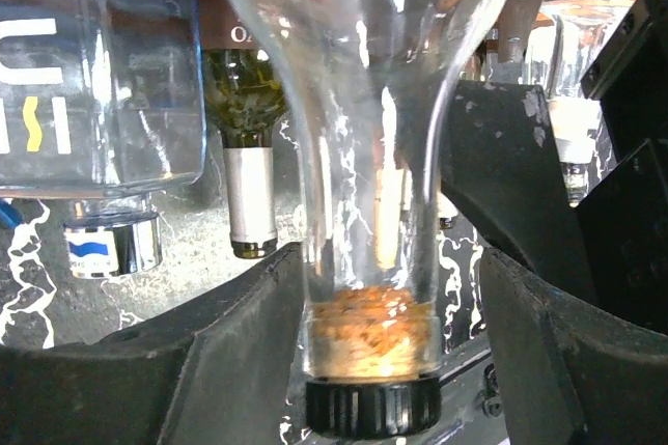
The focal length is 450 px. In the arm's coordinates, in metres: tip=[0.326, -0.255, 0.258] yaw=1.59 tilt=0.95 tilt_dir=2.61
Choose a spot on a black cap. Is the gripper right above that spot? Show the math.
Black cap: at (371, 411)
Spot straight below the gripper: (245, 206)
Error right in the picture ≈ -0.033 m (measured parallel to the ground, though from here the point appears right of the landing spot)
Error up in the picture ≈ -0.025 m
Picture right, in the arm's axes = (cos(yaw), sin(yaw)) = (cos(1.59), sin(1.59)) = (-0.019, 1.000)
Picture up, in the arm's axes = (-sin(yaw), cos(yaw)) = (-1.000, -0.019)
Move = error right * picture right + error up * picture up = -0.033 * (-0.019, 1.000) + (-0.025) * (-1.000, -0.019) = (0.026, -0.033) m
Target = tip + move = (0.326, -0.255) + (0.026, -0.033) = (0.352, -0.288) m
Distance to move = sqrt(0.026^2 + (-0.033)^2) = 0.042 m
Lined up (within 0.02 m)? 0.042 >= 0.02, so no
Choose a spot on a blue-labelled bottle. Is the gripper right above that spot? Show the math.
Blue-labelled bottle: at (87, 118)
Spot straight below the gripper: (245, 206)
Error right in the picture ≈ -0.079 m
Error up in the picture ≈ 0.044 m
Picture right, in the arm's axes = (cos(yaw), sin(yaw)) = (cos(1.59), sin(1.59)) = (-0.019, 1.000)
Picture up, in the arm's axes = (-sin(yaw), cos(yaw)) = (-1.000, -0.019)
Move = error right * picture right + error up * picture up = -0.079 * (-0.019, 1.000) + 0.044 * (-1.000, -0.019) = (-0.042, -0.080) m
Target = tip + move = (0.326, -0.255) + (-0.042, -0.080) = (0.284, -0.335) m
Distance to move = sqrt((-0.042)^2 + (-0.080)^2) = 0.090 m
Lined up (within 0.02 m)? 0.090 >= 0.02, so no
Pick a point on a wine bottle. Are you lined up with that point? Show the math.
Wine bottle: at (246, 107)
Spot straight below the gripper: (245, 206)
Error right in the picture ≈ 0.001 m
Error up in the picture ≈ 0.058 m
Picture right, in the arm's axes = (cos(yaw), sin(yaw)) = (cos(1.59), sin(1.59)) = (-0.019, 1.000)
Picture up, in the arm's axes = (-sin(yaw), cos(yaw)) = (-1.000, -0.019)
Move = error right * picture right + error up * picture up = 0.001 * (-0.019, 1.000) + 0.058 * (-1.000, -0.019) = (-0.058, 0.000) m
Target = tip + move = (0.326, -0.255) + (-0.058, 0.000) = (0.268, -0.255) m
Distance to move = sqrt((-0.058)^2 + 0.000^2) = 0.058 m
Lined up (within 0.02 m)? 0.058 >= 0.02, so no
